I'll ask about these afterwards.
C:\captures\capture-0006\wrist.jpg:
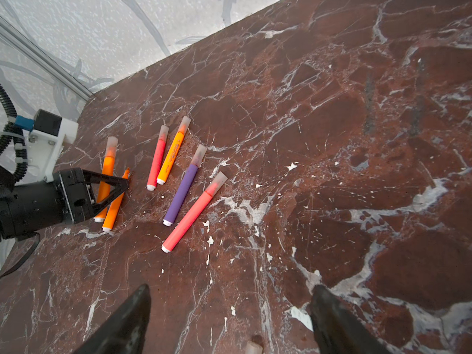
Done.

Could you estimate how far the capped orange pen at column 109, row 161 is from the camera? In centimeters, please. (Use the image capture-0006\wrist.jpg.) That's 33.2 cm.
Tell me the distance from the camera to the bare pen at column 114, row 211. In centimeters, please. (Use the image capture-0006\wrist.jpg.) It's roughly 36.9 cm from the lens.
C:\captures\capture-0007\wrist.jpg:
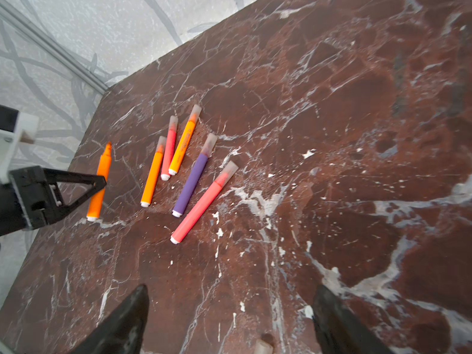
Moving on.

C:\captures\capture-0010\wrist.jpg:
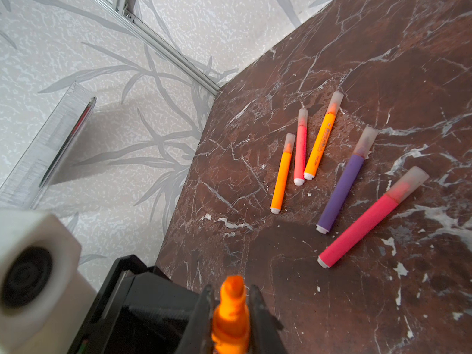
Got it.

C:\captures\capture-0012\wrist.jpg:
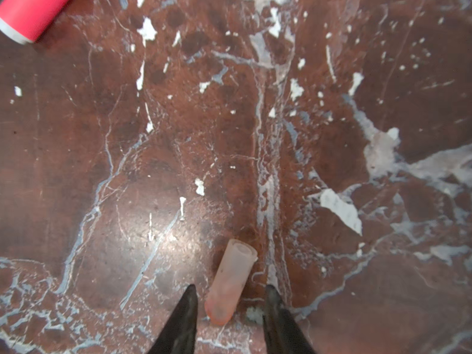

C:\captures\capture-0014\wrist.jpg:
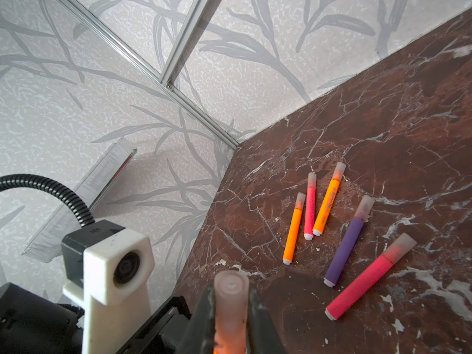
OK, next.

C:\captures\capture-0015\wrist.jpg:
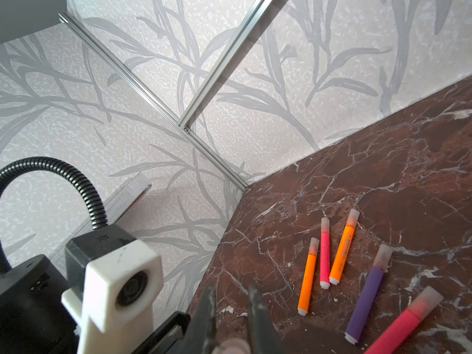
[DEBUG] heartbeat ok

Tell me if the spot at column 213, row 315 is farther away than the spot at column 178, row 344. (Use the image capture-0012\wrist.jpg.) Yes
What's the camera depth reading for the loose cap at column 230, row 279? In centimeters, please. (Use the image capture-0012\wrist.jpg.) It's roughly 10.2 cm from the lens.
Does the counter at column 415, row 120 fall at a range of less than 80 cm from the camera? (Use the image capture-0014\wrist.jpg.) Yes
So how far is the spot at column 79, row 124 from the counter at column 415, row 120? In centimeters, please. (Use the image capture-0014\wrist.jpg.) Around 84.2 cm, point to point.
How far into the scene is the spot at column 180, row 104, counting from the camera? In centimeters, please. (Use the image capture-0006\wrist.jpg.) The camera is 44.3 cm from the spot at column 180, row 104.
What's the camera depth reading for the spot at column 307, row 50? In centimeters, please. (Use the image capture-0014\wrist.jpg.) 54.4 cm from the camera.
